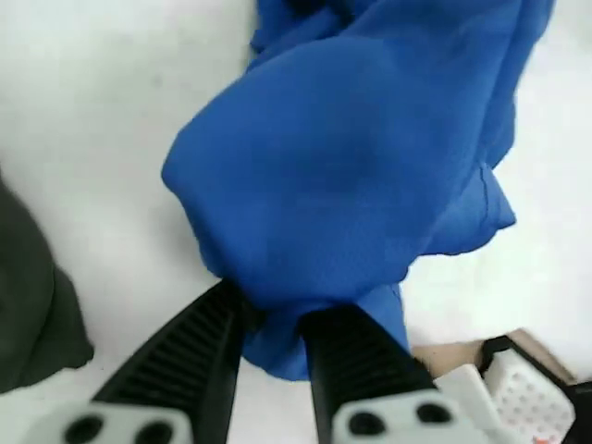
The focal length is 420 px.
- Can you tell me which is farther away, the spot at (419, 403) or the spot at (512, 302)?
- The spot at (512, 302).
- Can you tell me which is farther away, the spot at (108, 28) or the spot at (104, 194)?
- The spot at (104, 194).
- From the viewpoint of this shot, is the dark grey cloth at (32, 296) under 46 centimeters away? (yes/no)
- Yes.
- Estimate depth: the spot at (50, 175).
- 22.1 centimeters.
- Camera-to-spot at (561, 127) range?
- 20.6 centimeters.
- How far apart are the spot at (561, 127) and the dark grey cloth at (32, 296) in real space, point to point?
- 28.2 centimeters.
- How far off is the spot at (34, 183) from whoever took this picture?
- 22.3 centimeters.
